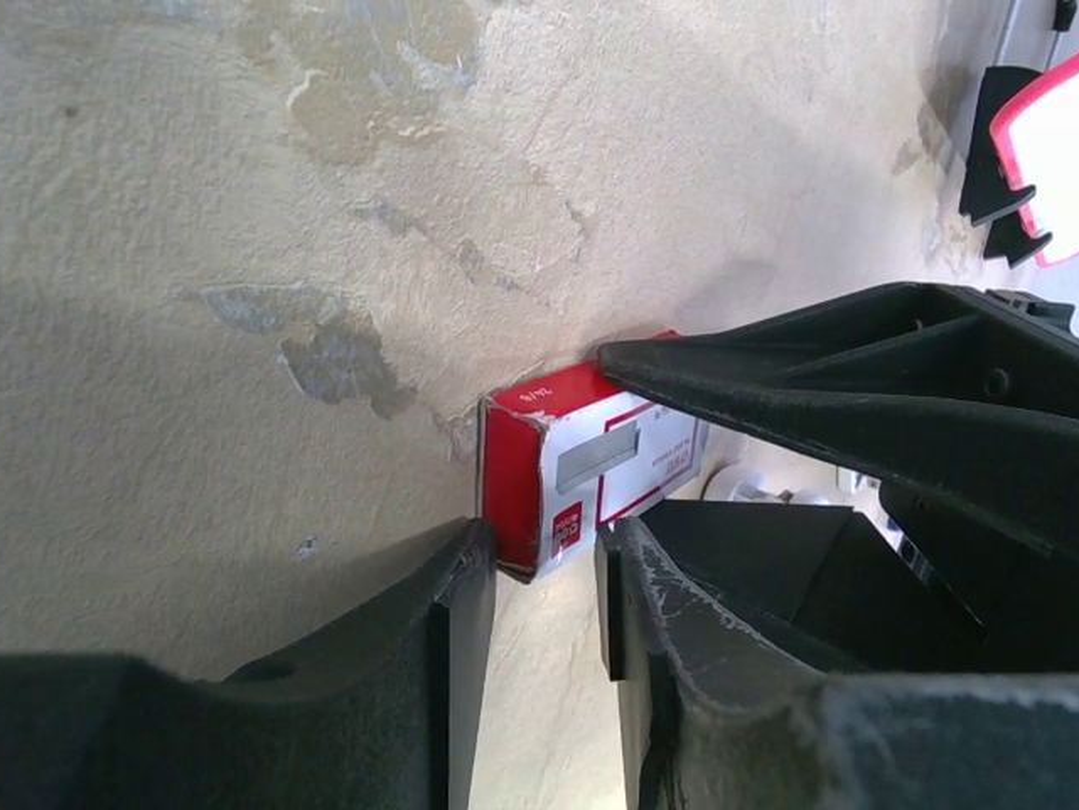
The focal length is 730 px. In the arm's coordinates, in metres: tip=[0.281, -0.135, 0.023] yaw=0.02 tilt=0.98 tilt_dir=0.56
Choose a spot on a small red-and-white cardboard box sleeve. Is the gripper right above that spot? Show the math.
Small red-and-white cardboard box sleeve: pixel (592, 451)
Spot straight below the gripper: (551, 531)
Gap right in the image ≈ 0.012 m
Gap up in the image ≈ 0.014 m
Image right, in the arm's axes = (cos(yaw), sin(yaw)) = (cos(0.02), sin(0.02)) = (1.000, 0.020)
Image up, in the arm's axes = (-sin(yaw), cos(yaw)) = (-0.020, 1.000)
Move = gap right · image right + gap up · image up = 0.012 · (1.000, 0.020) + 0.014 · (-0.020, 1.000) = (0.012, 0.014) m
New position = tip + move = (0.281, -0.135) + (0.012, 0.014) = (0.293, -0.121) m
Length of the move = √(0.012² + 0.014²) = 0.018 m
Lined up (within 0.02 m)? 0.018 < 0.02, so yes
